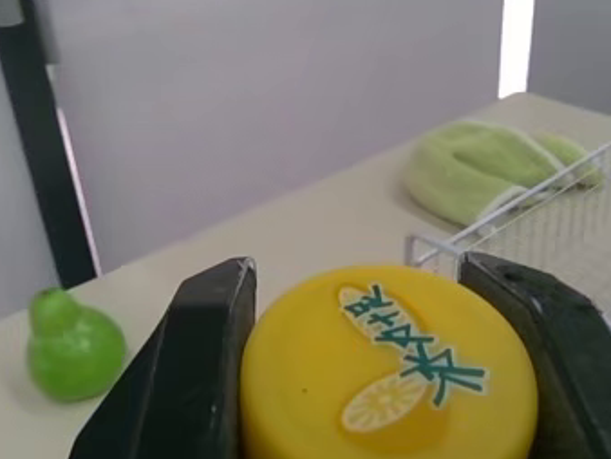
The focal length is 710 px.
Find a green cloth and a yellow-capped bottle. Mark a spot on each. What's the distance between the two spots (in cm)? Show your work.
Green cloth: at (469, 167), depth ≈ 70.3 cm
Yellow-capped bottle: at (389, 398), depth ≈ 7.0 cm
Offset across the image ≈ 17.1 cm
Depth offset = 70.3 - 7.0 = 63.3 cm
Distance = √(offset across the image² + depth offset²) = √(17.1² + 63.3²) = 65.6 cm
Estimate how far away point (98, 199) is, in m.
0.83
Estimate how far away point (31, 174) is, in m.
0.75
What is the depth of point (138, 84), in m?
0.81
